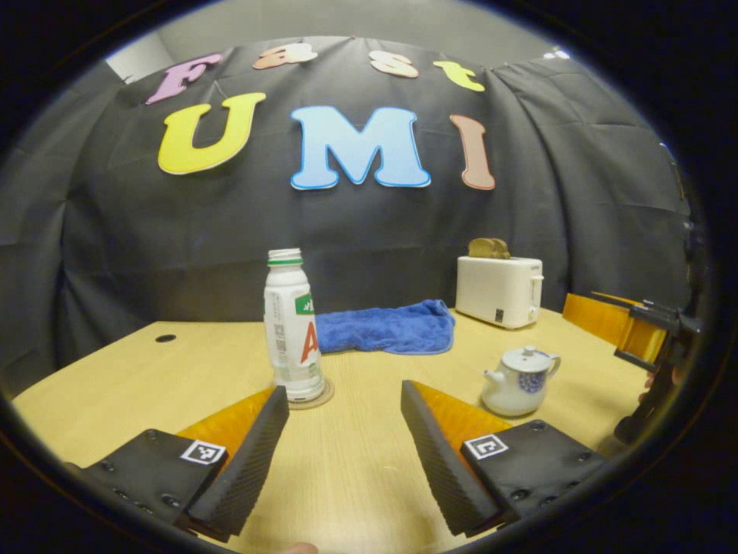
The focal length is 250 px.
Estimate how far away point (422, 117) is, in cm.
57.9
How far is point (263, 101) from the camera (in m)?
0.524
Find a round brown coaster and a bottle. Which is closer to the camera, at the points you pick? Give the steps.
Round brown coaster: pixel (326, 395), depth ≈ 28.8 cm
Bottle: pixel (289, 306), depth ≈ 25.4 cm
Compare the depths: 25.4 < 28.8
Closer to the camera: bottle
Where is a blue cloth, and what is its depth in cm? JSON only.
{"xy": [412, 329], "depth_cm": 46.1}
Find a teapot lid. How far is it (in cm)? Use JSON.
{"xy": [528, 360], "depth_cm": 18.0}
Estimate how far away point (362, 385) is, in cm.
31.4
